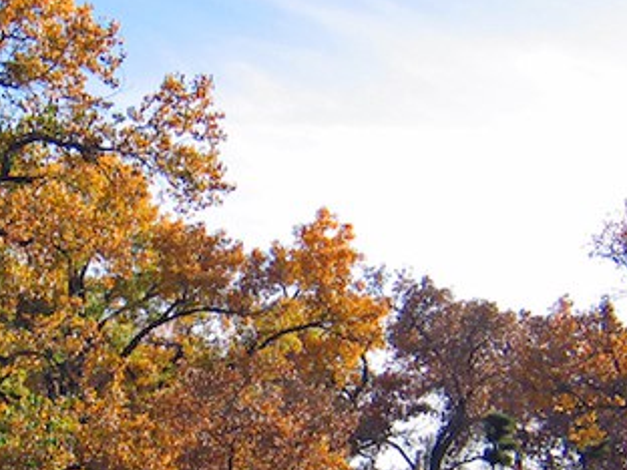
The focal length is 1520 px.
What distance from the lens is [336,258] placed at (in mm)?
43039

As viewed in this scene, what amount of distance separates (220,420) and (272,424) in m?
1.48

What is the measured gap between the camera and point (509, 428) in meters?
51.5

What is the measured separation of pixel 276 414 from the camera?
39899 millimetres

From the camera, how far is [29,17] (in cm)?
2372

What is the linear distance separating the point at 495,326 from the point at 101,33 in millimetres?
35183

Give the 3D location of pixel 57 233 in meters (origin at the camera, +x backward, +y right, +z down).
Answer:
(-25.16, -4.26, -0.03)

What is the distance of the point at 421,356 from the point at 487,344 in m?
2.49

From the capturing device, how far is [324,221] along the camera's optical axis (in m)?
43.7

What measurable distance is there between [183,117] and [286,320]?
18.7m

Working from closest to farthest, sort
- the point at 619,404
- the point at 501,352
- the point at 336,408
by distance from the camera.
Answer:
the point at 619,404
the point at 336,408
the point at 501,352

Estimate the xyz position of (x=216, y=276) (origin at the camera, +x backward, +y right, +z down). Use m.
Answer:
(-40.98, -2.63, 1.11)

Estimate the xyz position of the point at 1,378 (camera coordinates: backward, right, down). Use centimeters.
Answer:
(-2563, -534, 245)

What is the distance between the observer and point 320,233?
1709 inches

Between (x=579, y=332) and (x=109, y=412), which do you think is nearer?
(x=109, y=412)

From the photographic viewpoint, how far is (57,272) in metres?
28.0

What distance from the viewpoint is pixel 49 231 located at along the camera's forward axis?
2503 centimetres

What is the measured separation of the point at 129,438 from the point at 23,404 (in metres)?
3.89

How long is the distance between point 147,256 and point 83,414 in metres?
12.2

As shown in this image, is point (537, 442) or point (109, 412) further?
point (537, 442)

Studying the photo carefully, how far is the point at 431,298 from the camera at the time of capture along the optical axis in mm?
58488

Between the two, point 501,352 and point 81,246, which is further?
point 501,352

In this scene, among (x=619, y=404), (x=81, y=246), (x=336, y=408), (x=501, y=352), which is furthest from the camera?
(x=501, y=352)
